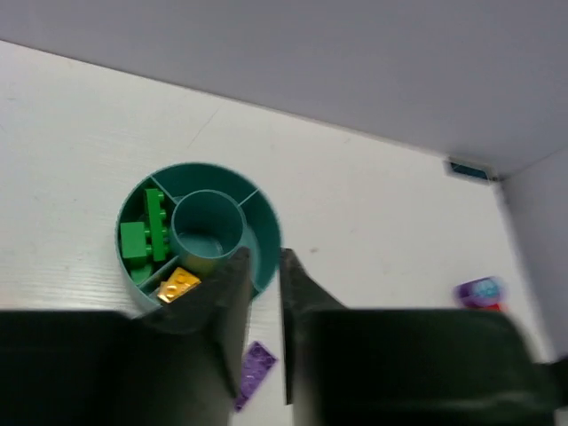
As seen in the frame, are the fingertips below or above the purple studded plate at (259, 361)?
above

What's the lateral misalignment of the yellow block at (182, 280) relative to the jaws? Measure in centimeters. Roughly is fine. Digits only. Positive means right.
-8

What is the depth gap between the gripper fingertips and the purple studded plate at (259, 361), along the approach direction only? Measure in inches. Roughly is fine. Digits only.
1

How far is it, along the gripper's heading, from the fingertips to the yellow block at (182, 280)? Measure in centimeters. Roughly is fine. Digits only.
7

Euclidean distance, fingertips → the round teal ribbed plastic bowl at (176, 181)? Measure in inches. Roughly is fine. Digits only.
9

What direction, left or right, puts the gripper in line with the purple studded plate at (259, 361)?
left

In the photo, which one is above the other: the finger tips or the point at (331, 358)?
the finger tips

